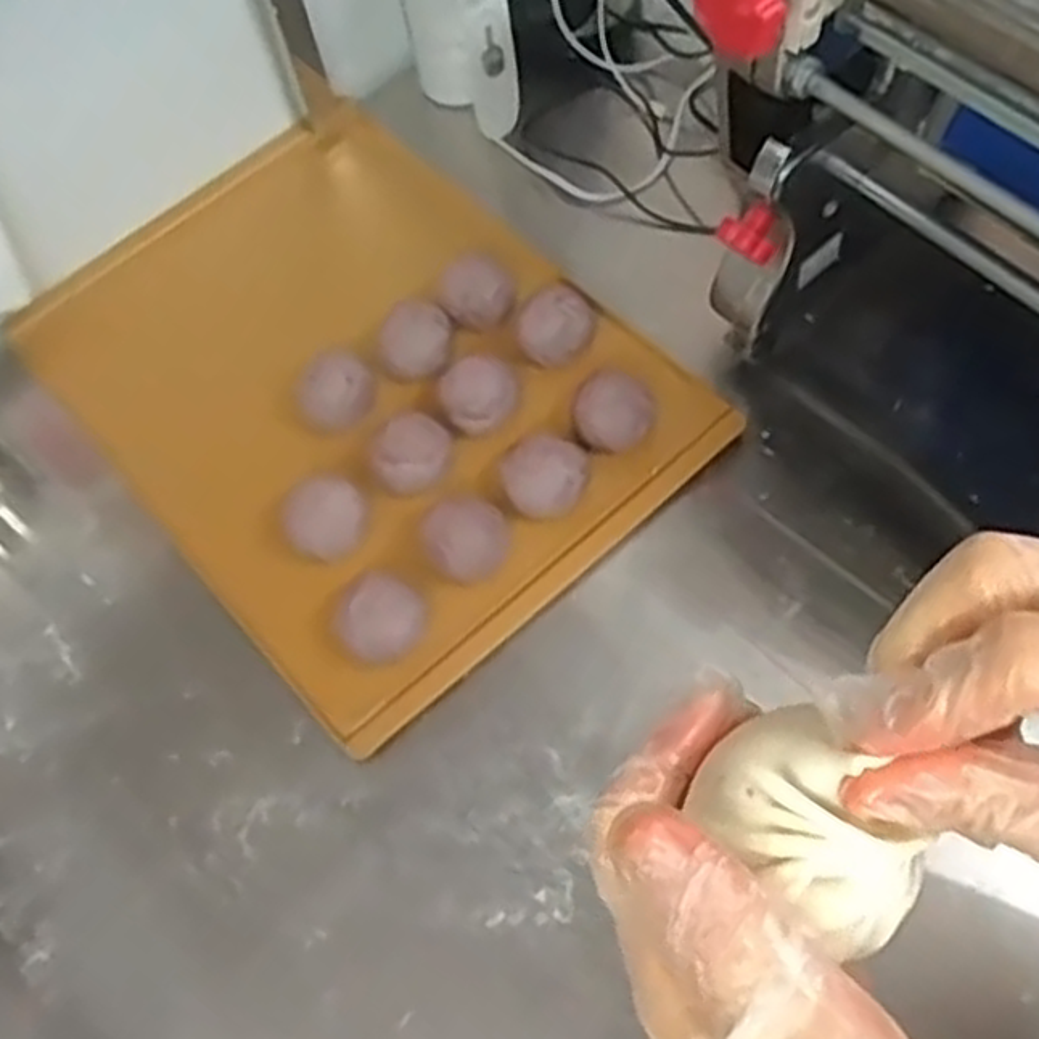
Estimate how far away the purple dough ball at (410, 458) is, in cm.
71.3
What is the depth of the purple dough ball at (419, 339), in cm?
75.8
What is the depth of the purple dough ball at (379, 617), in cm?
65.8
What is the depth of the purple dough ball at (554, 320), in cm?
74.9
